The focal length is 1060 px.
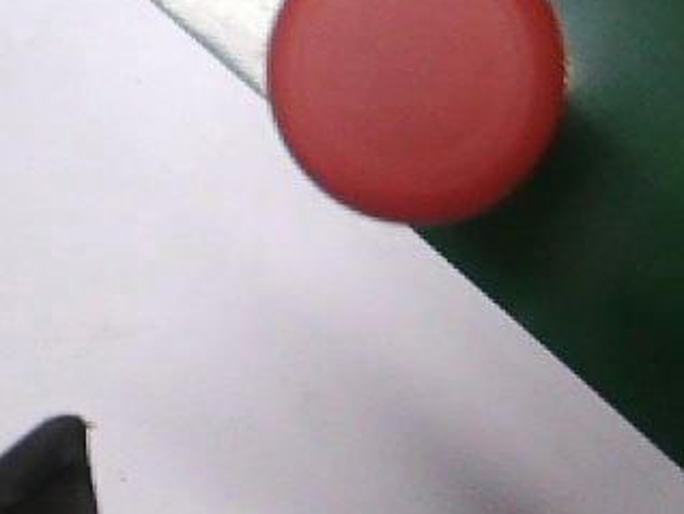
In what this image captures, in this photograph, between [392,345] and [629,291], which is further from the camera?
[392,345]

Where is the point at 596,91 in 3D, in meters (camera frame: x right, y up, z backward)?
(0.049, 0.032, -0.199)

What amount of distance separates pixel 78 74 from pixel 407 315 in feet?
0.35

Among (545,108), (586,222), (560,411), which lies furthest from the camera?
(560,411)

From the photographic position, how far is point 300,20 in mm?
134

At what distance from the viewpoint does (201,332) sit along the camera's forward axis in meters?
0.28

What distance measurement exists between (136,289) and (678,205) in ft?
0.48

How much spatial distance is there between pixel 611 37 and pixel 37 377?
17.7 cm

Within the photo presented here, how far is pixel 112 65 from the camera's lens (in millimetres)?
278

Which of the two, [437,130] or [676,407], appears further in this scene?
[676,407]

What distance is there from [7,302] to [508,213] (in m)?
0.15

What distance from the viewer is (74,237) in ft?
0.93

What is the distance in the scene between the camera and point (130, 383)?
287mm

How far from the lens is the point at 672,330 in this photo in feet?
0.67

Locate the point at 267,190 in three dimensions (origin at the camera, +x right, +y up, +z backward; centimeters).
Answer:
(-1.9, 1.7, -27.8)

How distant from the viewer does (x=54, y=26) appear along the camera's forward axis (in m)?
0.28

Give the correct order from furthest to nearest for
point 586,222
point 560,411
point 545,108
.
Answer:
1. point 560,411
2. point 586,222
3. point 545,108

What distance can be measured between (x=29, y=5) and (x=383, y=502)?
0.16 meters

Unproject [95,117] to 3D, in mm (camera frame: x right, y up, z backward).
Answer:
(-64, 37, -280)

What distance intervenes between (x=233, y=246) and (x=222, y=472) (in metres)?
0.06

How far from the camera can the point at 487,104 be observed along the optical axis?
0.430 ft

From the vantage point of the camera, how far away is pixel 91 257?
0.932 feet

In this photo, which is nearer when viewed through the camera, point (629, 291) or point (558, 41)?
point (558, 41)
